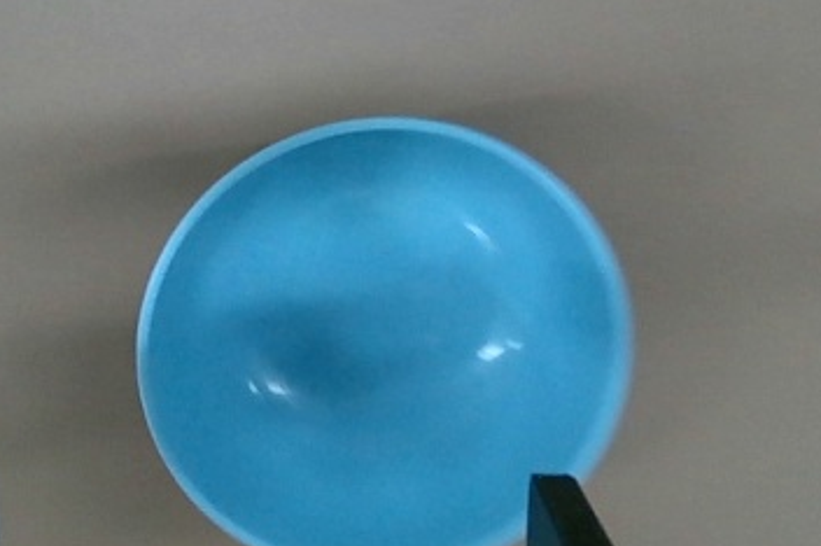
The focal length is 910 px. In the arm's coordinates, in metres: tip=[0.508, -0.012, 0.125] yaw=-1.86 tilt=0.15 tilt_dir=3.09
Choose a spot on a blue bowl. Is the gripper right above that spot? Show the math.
Blue bowl: pixel (386, 323)
Going straight down, the gripper lands at: (274, 267)
Error right in the picture ≈ 0.035 m
Error up in the picture ≈ -0.022 m
Picture right, in the arm's axes = (cos(yaw), sin(yaw)) = (cos(-1.86), sin(-1.86)) = (-0.285, -0.958)
Picture up, in the arm's axes = (-sin(yaw), cos(yaw)) = (0.958, -0.285)
Move = error right * picture right + error up * picture up = 0.035 * (-0.285, -0.958) + (-0.022) * (0.958, -0.285) = (-0.031, -0.027) m
Target = tip + move = (0.508, -0.012) + (-0.031, -0.027) = (0.477, -0.039) m
Distance to move = sqrt((-0.031)^2 + (-0.027)^2) = 0.041 m
Lined up (within 0.02 m)? 0.041 >= 0.02, so no
